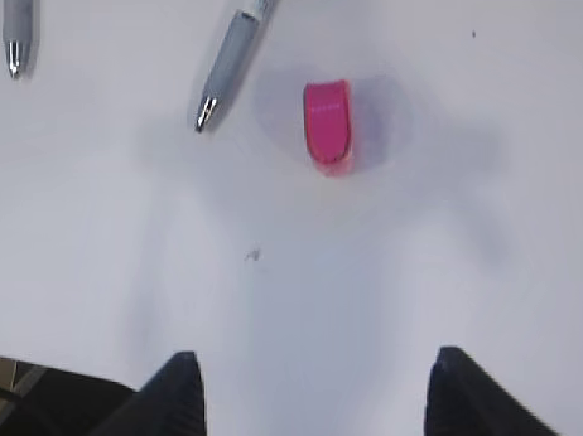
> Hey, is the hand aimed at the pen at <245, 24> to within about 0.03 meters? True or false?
false
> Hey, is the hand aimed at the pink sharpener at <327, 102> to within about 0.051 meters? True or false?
true
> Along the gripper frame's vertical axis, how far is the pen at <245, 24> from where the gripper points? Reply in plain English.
The TCP, moving up or down in the tool frame to center on the pen at <245, 24>, needs to go 0.045 meters up.
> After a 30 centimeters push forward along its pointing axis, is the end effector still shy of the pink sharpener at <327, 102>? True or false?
false
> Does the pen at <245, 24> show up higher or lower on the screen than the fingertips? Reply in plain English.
The pen at <245, 24> is higher in the image.
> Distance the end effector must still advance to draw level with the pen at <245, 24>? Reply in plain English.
Along the gripper's pointing direction, the pen at <245, 24> lies ahead of the fingertips by 0.194 meters.
